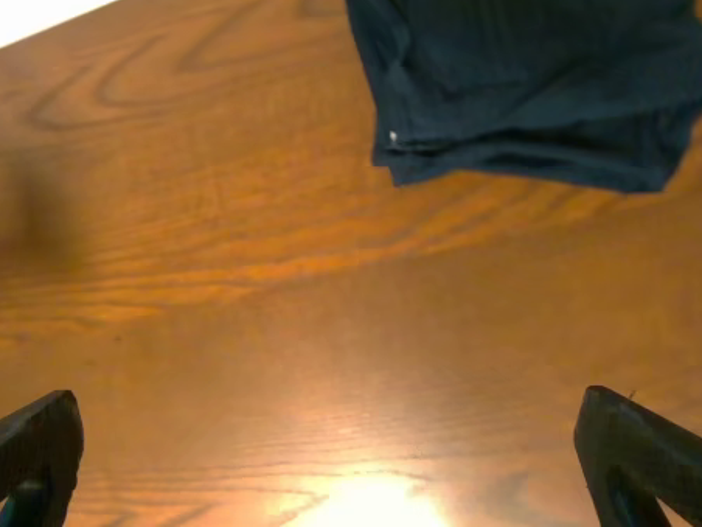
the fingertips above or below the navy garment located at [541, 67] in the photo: below
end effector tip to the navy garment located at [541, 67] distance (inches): 15.0
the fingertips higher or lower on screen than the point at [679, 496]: higher
